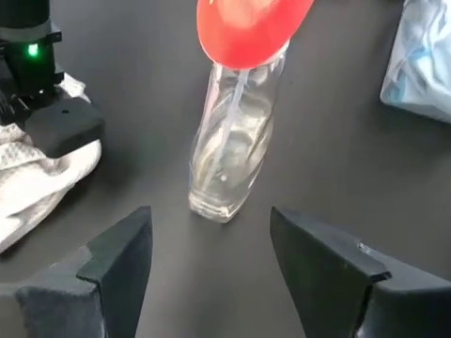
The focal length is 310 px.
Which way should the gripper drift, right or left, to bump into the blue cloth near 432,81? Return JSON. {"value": "right"}
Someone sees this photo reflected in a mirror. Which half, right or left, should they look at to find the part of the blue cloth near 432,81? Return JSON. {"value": "left"}
